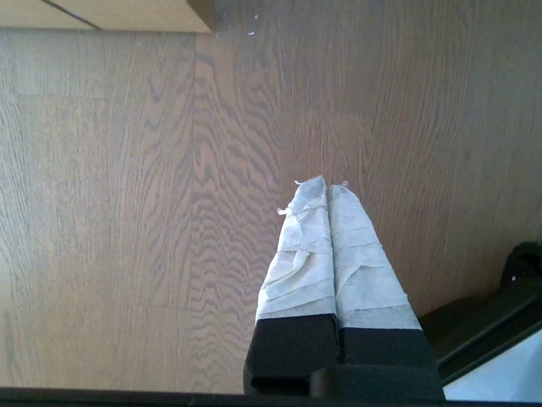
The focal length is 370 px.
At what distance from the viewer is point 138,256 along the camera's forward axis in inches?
23.97

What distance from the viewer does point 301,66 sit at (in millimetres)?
539

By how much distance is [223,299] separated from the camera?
61.2 centimetres

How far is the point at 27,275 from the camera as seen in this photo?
63.2 cm

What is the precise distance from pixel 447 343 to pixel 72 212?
56.7 centimetres

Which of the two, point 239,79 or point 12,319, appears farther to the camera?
point 12,319

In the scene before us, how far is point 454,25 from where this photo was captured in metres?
0.51

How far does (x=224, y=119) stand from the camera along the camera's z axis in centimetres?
56.0

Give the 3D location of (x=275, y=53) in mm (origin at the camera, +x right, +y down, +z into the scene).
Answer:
(7, -217, 539)

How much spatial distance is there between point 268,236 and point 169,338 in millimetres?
250

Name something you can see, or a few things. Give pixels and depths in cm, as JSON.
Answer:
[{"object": "wood floor", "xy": [96, 197], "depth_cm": 59.6}]

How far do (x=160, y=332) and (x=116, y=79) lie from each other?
0.41 m

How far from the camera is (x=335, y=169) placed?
0.56 meters

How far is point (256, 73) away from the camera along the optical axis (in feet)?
1.79

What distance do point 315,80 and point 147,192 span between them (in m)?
0.31

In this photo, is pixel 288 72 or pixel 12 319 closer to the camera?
pixel 288 72

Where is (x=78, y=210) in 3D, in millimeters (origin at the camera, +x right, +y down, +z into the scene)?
(-306, 12, 602)
